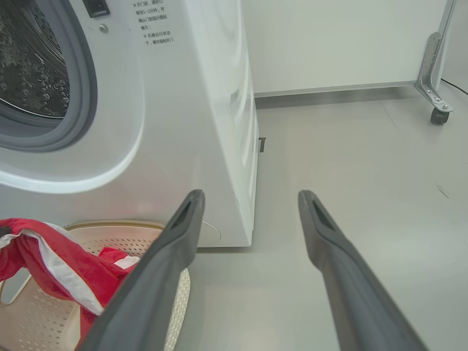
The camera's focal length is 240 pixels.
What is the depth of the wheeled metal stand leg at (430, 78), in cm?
73.5
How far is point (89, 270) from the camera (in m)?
0.325
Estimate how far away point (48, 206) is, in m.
0.422
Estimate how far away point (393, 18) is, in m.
0.653
